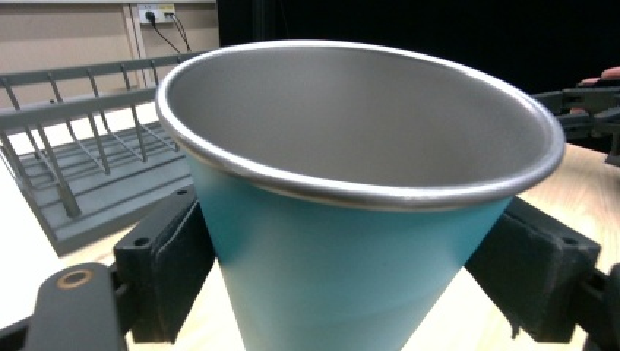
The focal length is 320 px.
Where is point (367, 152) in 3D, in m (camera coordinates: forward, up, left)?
(0.112, 0.008, -0.020)

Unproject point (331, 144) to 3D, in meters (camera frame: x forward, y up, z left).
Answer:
(0.114, 0.011, -0.008)

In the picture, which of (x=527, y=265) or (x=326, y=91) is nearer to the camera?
(x=527, y=265)

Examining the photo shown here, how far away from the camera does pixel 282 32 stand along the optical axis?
1.43m

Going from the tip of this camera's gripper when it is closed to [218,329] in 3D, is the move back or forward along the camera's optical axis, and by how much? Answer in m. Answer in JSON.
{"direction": "forward", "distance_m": 0.068}

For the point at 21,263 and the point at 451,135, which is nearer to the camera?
the point at 451,135

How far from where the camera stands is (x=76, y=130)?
390 millimetres

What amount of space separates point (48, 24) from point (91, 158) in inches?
56.53

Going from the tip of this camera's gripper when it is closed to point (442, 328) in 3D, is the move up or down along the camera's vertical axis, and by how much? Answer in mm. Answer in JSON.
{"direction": "down", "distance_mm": 85}

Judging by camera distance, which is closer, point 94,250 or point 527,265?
point 527,265

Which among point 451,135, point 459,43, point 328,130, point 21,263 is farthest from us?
point 459,43

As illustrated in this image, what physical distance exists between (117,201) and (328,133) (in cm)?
21.1

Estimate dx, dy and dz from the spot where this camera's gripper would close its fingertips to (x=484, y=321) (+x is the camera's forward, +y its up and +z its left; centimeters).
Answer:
(8.4, -8.4, -10.0)

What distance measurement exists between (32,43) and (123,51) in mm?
330

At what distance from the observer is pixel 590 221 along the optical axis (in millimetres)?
292

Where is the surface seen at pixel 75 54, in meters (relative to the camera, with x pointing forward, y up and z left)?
(1.353, 0.520, 1.010)

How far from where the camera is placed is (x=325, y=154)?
115 millimetres

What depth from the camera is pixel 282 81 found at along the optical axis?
98 mm

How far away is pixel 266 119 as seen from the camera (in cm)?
9.9

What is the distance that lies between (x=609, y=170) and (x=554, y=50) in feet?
1.78

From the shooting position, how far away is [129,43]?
4.860ft

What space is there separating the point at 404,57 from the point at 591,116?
12.16 inches

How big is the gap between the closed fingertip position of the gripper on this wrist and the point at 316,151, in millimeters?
18

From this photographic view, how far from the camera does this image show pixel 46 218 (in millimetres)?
223

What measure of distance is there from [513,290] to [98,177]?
287 millimetres

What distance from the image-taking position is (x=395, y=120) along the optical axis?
103 millimetres

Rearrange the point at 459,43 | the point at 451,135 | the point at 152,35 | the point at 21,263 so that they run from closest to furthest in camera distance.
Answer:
the point at 451,135
the point at 21,263
the point at 459,43
the point at 152,35
